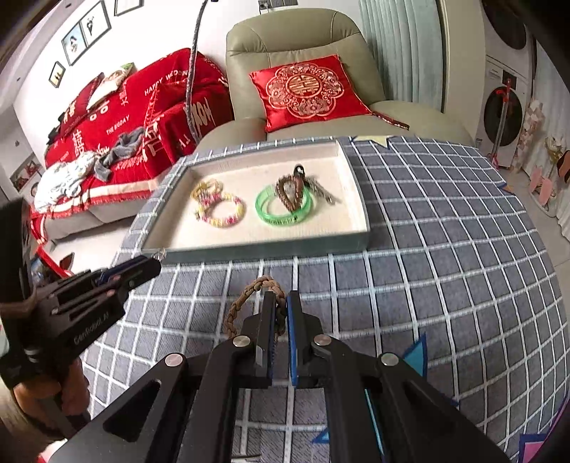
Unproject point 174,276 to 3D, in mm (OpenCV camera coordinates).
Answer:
(-139, 45, 265)

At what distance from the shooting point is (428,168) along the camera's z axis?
30.4cm

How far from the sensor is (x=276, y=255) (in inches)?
9.64

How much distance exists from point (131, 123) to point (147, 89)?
28.9 centimetres

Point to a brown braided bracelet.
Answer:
(247, 292)

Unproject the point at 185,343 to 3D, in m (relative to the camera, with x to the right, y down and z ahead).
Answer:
(-0.102, 0.109, 0.204)

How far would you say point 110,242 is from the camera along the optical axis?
1.284 metres

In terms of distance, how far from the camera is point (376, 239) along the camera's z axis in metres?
0.240

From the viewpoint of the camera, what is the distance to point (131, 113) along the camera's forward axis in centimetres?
113.4

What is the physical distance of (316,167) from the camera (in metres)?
0.348

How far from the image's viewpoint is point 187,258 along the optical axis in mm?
260

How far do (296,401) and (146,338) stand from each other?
0.188 meters

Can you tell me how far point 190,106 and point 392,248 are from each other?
2.637ft

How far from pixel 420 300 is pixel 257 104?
1030mm

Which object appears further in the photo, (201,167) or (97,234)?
(97,234)

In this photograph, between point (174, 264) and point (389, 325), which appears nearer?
point (389, 325)

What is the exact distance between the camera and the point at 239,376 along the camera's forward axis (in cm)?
6.2
